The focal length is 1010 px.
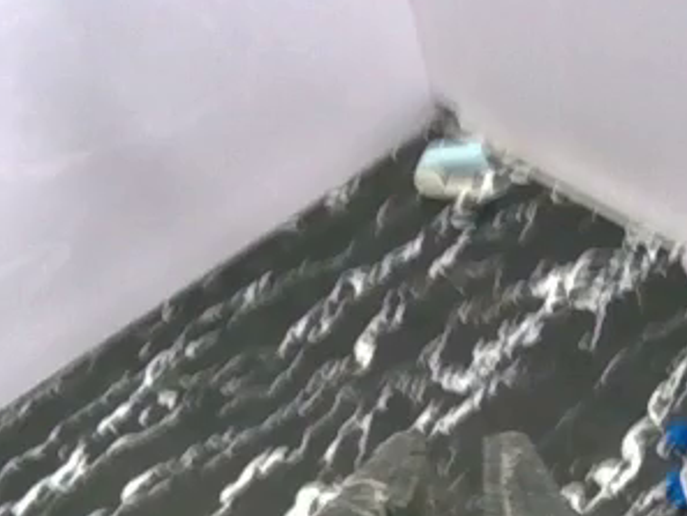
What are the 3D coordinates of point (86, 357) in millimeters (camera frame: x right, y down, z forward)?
(-200, 81, 836)

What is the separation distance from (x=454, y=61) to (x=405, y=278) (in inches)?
9.55

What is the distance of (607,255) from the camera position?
0.785 m

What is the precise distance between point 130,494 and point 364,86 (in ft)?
1.427

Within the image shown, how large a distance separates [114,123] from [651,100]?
41.1 cm

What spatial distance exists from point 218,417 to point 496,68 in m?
0.390

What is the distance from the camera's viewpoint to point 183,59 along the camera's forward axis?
827 millimetres

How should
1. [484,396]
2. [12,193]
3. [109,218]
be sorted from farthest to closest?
[109,218], [12,193], [484,396]

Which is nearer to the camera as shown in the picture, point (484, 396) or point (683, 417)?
point (683, 417)

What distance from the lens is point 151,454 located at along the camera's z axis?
0.740m

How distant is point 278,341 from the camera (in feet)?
2.622

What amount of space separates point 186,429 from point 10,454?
0.434 feet

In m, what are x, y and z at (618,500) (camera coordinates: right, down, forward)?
(0.030, 0.027, 0.106)

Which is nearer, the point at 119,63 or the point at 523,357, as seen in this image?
the point at 523,357

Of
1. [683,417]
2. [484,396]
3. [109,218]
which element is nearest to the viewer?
[683,417]

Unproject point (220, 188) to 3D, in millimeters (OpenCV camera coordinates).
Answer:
(-101, -58, 897)

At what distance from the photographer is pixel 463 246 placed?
0.831 m

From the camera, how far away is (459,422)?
69.5 centimetres

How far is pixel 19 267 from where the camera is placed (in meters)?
0.812

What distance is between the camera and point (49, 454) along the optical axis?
76.4cm

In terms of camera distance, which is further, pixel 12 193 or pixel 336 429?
pixel 12 193

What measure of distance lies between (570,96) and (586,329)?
21.1 centimetres

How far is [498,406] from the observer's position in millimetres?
696
